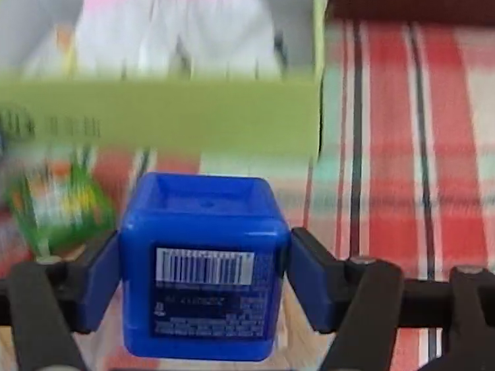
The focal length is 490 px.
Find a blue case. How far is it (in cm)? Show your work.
Location: (202, 244)
Opposite edges: (121, 263), (283, 271)
Size in the image = √((283 - 121)² + (271 - 263)²) = 162 px
Physical size ≈ 4.2 cm
Distance = focal length × physical size / size in the image = 490 × 4.2 / 162 = 12.7 cm
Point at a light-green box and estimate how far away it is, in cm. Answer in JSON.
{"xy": [180, 113], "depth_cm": 31.7}
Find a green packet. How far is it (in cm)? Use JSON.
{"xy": [59, 205], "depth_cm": 31.8}
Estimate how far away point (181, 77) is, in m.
0.29
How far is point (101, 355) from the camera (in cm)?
27.2
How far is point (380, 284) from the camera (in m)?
0.08
